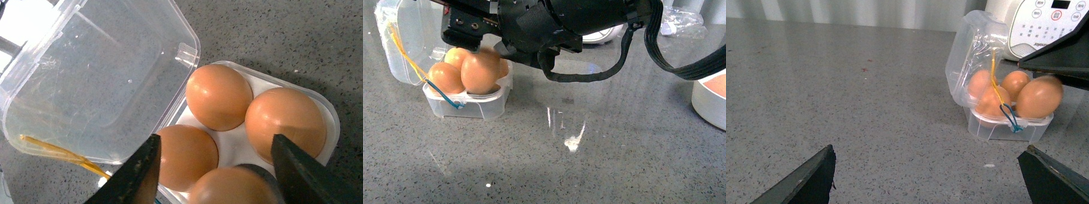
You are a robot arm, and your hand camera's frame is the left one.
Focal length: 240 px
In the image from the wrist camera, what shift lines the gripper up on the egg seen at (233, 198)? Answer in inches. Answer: 0.3 to the right; 0.3 down
